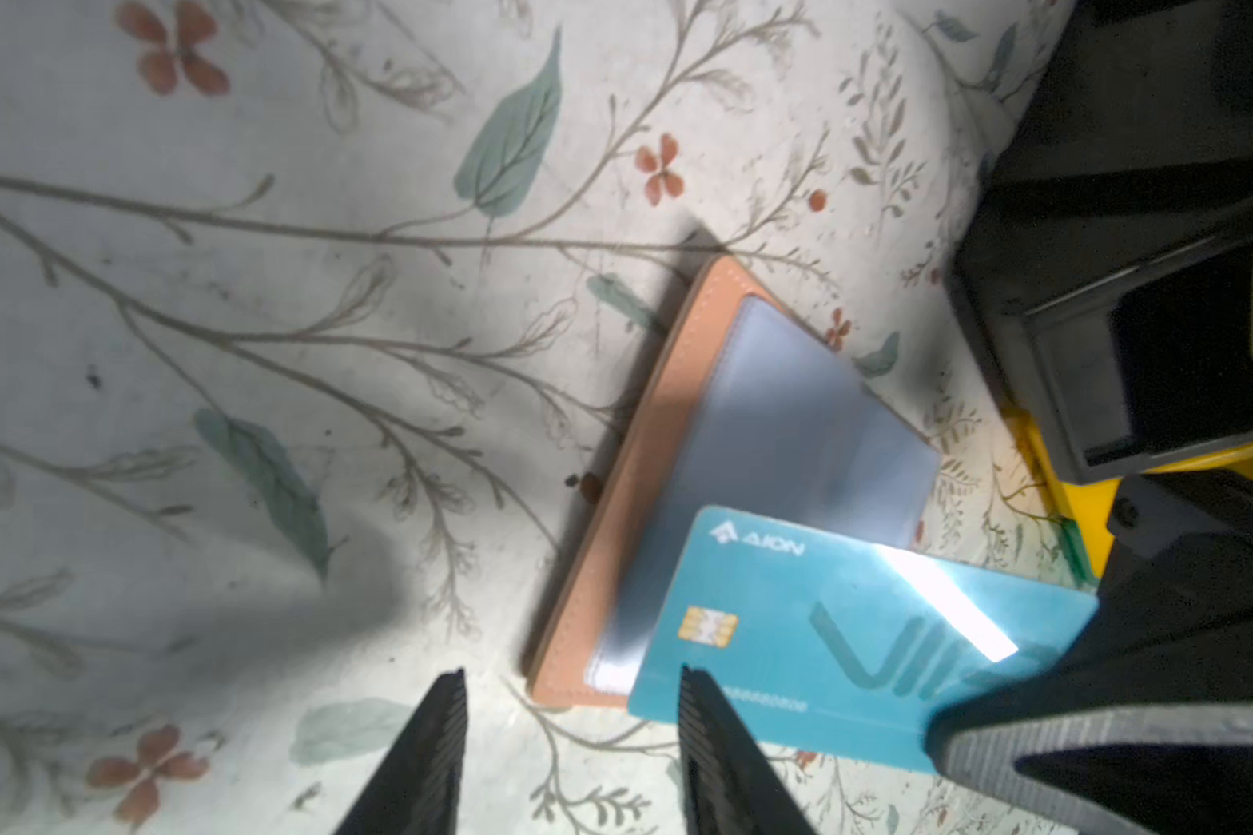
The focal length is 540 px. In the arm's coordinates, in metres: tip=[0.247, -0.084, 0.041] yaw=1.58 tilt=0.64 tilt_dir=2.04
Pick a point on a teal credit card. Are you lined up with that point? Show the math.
Teal credit card: pixel (844, 633)
Spot straight below the gripper: (500, 620)
Offset right in the image ≈ 0.056 m
Offset up in the image ≈ 0.001 m
Image right, in the arm's axes = (cos(yaw), sin(yaw)) = (cos(1.58), sin(1.58)) = (-0.009, 1.000)
Image up, in the arm's axes = (-sin(yaw), cos(yaw)) = (-1.000, -0.009)
Move = offset right × image right + offset up × image up = 0.056 × (-0.009, 1.000) + 0.001 × (-1.000, -0.009) = (-0.002, 0.056) m
New position = tip + move = (0.247, -0.084) + (-0.002, 0.056) = (0.245, -0.028) m
Length of the move = √((-0.002)² + 0.056²) = 0.056 m
Lined up (within 0.02 m)? 0.056 ≥ 0.02, so no
